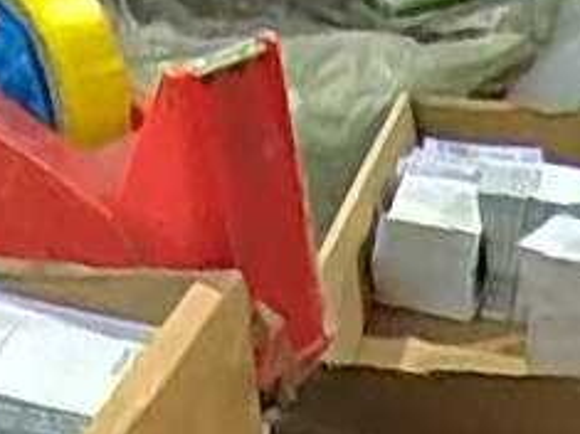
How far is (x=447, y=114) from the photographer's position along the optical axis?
973mm

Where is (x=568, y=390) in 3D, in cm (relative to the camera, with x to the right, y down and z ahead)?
(11.6, 7.2, 64.5)

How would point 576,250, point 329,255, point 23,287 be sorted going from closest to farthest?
point 23,287, point 576,250, point 329,255

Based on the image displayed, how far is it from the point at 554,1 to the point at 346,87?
0.653ft

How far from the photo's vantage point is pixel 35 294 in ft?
1.456

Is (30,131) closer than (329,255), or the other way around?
(30,131)

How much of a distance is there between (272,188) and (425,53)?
968 millimetres

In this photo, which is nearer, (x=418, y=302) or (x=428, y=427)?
(x=428, y=427)

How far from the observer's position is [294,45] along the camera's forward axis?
138.7cm

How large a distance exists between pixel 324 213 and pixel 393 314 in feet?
1.794

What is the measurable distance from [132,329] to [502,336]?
1.342 feet

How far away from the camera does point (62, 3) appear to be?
47.8 centimetres

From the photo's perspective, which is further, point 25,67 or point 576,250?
point 576,250

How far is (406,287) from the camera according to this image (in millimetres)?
826

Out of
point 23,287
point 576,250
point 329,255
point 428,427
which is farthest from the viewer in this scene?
point 329,255

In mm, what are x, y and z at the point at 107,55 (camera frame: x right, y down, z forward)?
(-56, -49, 478)

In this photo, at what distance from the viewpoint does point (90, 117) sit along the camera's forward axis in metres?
0.482

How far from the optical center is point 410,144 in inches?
36.68

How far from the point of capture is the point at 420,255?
0.817 metres

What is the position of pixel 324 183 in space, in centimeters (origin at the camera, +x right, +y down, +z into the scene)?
(3.0, -2.9, 136.5)

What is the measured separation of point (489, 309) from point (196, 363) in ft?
1.463

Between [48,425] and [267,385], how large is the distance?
0.255 feet

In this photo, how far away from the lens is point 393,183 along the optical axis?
90.1 cm
